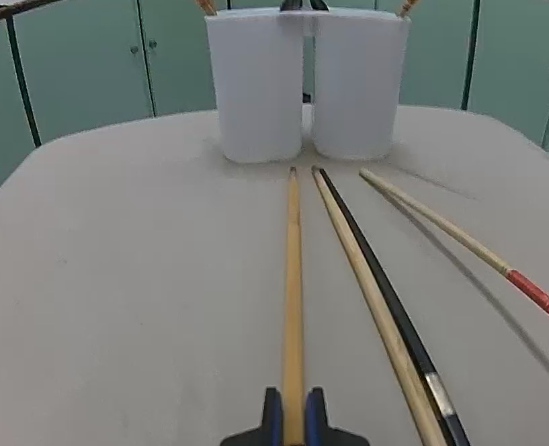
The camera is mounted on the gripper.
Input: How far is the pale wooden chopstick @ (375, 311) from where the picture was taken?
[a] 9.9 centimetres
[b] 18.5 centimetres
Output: [b]
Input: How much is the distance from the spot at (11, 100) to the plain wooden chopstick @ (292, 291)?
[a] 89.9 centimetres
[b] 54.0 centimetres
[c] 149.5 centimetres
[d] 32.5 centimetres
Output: [c]
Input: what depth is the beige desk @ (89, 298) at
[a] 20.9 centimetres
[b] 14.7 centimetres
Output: [a]
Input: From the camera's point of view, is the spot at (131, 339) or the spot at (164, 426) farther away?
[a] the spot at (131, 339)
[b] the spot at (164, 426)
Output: [a]
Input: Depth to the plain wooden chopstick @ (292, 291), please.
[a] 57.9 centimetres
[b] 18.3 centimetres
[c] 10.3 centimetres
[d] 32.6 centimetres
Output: [b]
